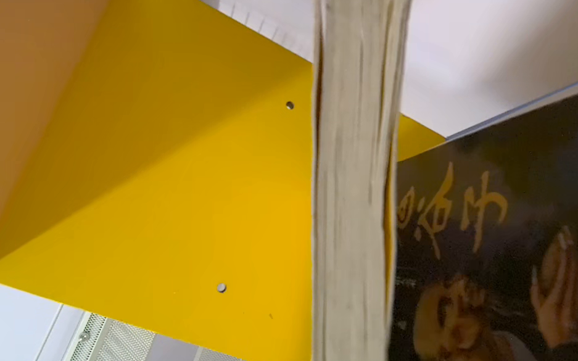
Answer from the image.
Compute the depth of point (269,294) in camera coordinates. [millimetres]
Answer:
283 millimetres
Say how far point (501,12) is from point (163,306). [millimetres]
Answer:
287 millimetres
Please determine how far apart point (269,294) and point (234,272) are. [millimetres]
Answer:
27 millimetres
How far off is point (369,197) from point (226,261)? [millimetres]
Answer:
215 millimetres
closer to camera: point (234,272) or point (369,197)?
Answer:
point (369,197)
